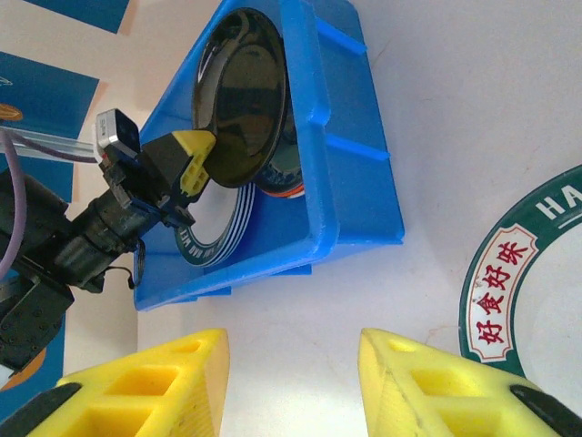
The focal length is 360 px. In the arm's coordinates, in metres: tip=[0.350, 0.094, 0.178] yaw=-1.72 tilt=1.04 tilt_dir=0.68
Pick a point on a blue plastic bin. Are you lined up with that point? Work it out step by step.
Blue plastic bin: at (346, 214)
Where the gripper would land, going straight down: (523, 310)
Error right in the image: about -0.069 m
Error up in the image: about 0.054 m
Image right, in the arm's axes = (cos(yaw), sin(yaw)) = (cos(-1.72), sin(-1.72)) = (-0.149, -0.989)
Image up, in the arm's axes = (-sin(yaw), cos(yaw)) = (0.989, -0.149)
Move = error right * image right + error up * image up = -0.069 * (-0.149, -0.989) + 0.054 * (0.989, -0.149) = (0.064, 0.060) m
Target = tip + move = (0.350, 0.094) + (0.064, 0.060) = (0.414, 0.154) m
Length of the move = sqrt(0.064^2 + 0.060^2) = 0.088 m
Lined up (within 0.02 m)? 0.088 >= 0.02, so no
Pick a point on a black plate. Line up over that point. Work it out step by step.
Black plate: at (241, 96)
Where the gripper would land, going straight down: (523, 310)
Error right in the image: about -0.190 m
Error up in the image: about 0.178 m
Image right, in the arm's axes = (cos(yaw), sin(yaw)) = (cos(-1.72), sin(-1.72)) = (-0.149, -0.989)
Image up, in the arm's axes = (-sin(yaw), cos(yaw)) = (0.989, -0.149)
Move = error right * image right + error up * image up = -0.190 * (-0.149, -0.989) + 0.178 * (0.989, -0.149) = (0.204, 0.161) m
Target = tip + move = (0.350, 0.094) + (0.204, 0.161) = (0.554, 0.255) m
Length of the move = sqrt(0.204^2 + 0.161^2) = 0.260 m
Lined up before moving (within 0.02 m)? 0.260 >= 0.02, so no
